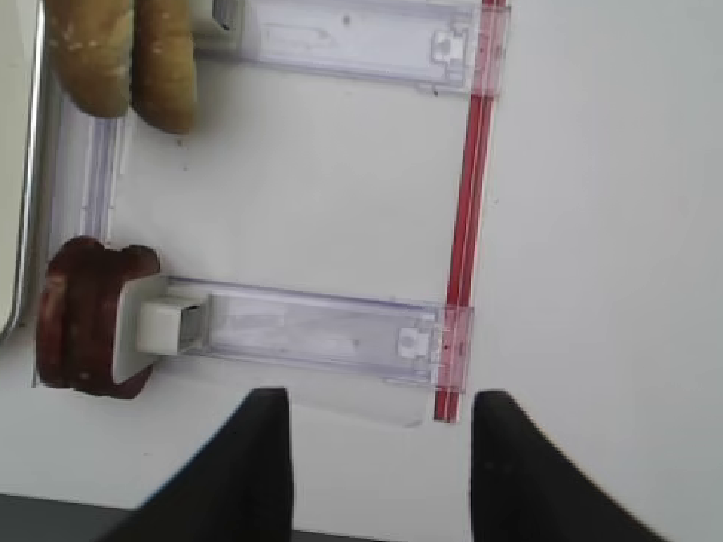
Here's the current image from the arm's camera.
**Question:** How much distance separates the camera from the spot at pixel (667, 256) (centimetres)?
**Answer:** 31.9 centimetres

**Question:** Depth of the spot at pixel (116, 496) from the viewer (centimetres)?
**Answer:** 33.6 centimetres

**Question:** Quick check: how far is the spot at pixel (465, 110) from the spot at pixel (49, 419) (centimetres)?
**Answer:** 23.2 centimetres

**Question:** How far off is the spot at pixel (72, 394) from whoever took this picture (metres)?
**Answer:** 0.333 metres

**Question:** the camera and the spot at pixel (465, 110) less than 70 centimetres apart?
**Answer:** yes

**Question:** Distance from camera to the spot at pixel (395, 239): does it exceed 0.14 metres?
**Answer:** yes

